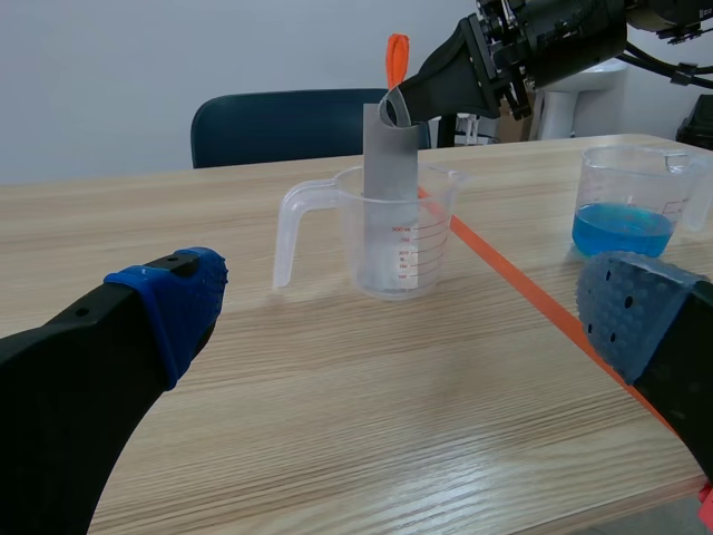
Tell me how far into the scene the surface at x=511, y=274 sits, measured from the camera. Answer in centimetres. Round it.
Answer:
37
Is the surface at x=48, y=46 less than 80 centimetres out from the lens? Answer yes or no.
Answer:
no
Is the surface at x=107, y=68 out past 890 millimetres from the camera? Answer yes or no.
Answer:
yes
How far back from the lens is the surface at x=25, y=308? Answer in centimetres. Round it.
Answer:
33
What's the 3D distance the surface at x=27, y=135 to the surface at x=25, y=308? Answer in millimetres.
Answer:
1196
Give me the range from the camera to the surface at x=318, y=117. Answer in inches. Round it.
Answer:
32
